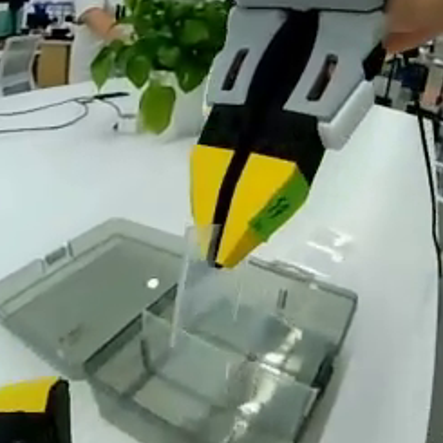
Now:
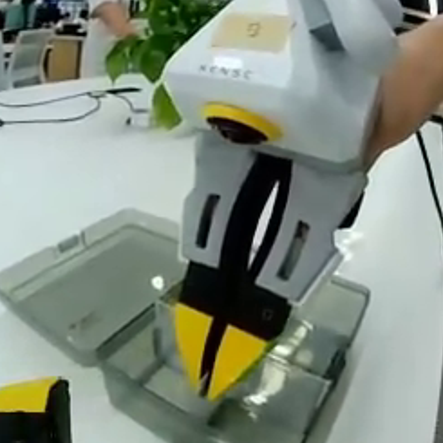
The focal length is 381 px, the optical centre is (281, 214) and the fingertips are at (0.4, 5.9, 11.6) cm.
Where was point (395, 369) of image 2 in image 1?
[384, 374]
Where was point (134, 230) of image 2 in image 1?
[121, 240]
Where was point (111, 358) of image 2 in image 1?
[99, 372]
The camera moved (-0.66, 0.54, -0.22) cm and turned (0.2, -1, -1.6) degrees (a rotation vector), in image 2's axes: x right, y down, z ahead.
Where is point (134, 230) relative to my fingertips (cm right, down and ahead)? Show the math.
In image 1: (121, 240)
Lens distortion: too large to triangulate
Estimated depth: about 32.6 cm
Right of the camera: about -13.2 cm
Down from the camera: about 1.4 cm
Offset = (right, down, depth) - fingertips = (-13.2, 1.4, 32.6) - (0.4, 5.9, 11.6) = (-13.6, -4.5, 21.0) cm
Between the fingers? no
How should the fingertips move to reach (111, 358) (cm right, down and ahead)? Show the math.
In image 1: (99, 372)
Lens distortion: too large to triangulate
Estimated depth: about 18.5 cm
Right of the camera: about -9.4 cm
Down from the camera: about 8.0 cm
Offset = (right, down, depth) - fingertips = (-9.4, 8.0, 18.5) - (0.4, 5.9, 11.6) = (-9.8, 2.1, 6.9) cm
Between the fingers? no
